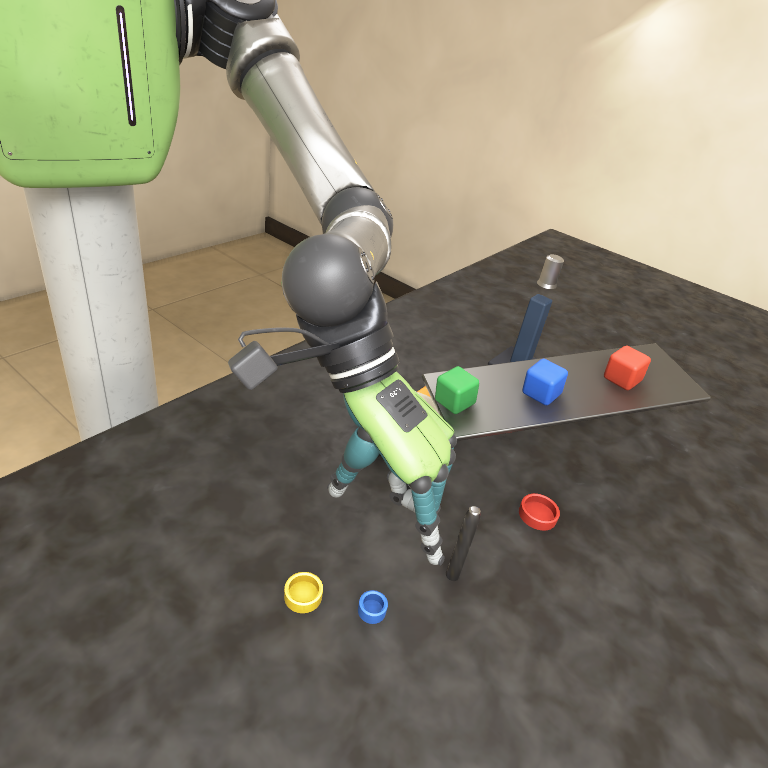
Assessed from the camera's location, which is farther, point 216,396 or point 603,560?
point 216,396

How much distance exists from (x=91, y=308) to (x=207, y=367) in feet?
4.28

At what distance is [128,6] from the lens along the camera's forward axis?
685 millimetres

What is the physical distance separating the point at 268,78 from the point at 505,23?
168.9cm

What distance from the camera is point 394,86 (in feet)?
8.02

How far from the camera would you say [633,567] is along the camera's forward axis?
2.307 feet

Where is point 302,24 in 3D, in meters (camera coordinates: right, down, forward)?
(-0.373, -1.647, 2.622)

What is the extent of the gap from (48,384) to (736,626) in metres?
2.08

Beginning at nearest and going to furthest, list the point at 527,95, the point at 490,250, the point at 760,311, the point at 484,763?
the point at 484,763
the point at 760,311
the point at 527,95
the point at 490,250

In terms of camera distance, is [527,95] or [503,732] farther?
[527,95]

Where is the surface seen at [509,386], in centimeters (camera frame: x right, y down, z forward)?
(17.1, 0.3, 78.2)

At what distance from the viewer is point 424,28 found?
2260mm

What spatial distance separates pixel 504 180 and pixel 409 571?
1986mm

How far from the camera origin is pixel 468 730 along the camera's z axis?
52.3 cm

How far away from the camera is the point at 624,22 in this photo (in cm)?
182.9

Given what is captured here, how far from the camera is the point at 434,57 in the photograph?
7.478 feet

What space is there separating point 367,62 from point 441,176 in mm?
594

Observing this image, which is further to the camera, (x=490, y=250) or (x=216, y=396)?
(x=490, y=250)

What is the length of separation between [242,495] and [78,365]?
0.47 m

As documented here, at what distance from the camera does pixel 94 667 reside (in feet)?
1.71

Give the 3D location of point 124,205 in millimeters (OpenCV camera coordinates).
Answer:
(-393, -270, 867)

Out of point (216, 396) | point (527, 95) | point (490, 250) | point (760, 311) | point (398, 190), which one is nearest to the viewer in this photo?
point (216, 396)

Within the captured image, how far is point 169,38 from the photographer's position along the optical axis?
28.99 inches
